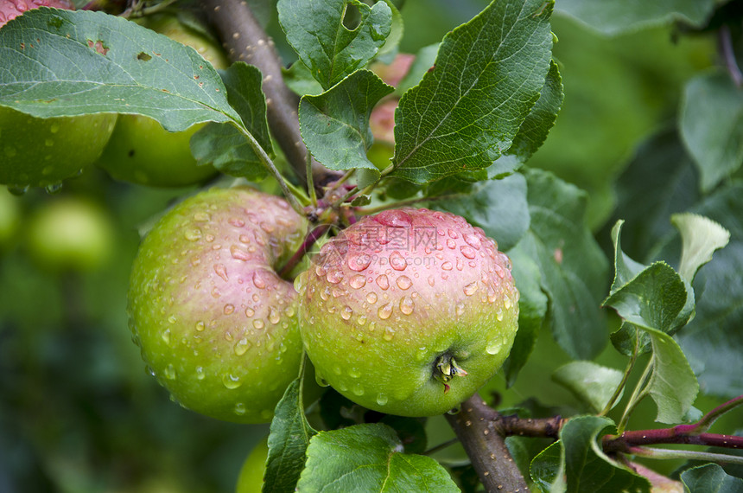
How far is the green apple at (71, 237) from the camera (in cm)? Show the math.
Opposite edges: (26, 235), (115, 235)
Real size ≈ 5.0 cm
Size in the image = 115 - 26 = 89 px
Focal length ≈ 2280 px
Depth = focal length * real size / size in the image = 2280 * 5.0 / 89 = 128.1 cm
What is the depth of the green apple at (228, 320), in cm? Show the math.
Opposite edges: (224, 188), (224, 421)
Real size ≈ 7.3 cm
Size in the image = 421 - 188 = 233 px
Depth = focal length * real size / size in the image = 2280 * 7.3 / 233 = 71.4 cm
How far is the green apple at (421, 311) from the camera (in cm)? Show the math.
Opposite edges: (299, 311), (519, 311)
Real size ≈ 6.6 cm
Size in the image = 519 - 299 = 220 px
Depth = focal length * real size / size in the image = 2280 * 6.6 / 220 = 68.4 cm
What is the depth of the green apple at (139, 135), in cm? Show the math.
Opposite edges: (176, 18), (120, 180)
Real size ≈ 5.8 cm
Size in the image = sqrt((176 - 120)^2 + (180 - 18)^2) = 171 px
Depth = focal length * real size / size in the image = 2280 * 5.8 / 171 = 77.3 cm
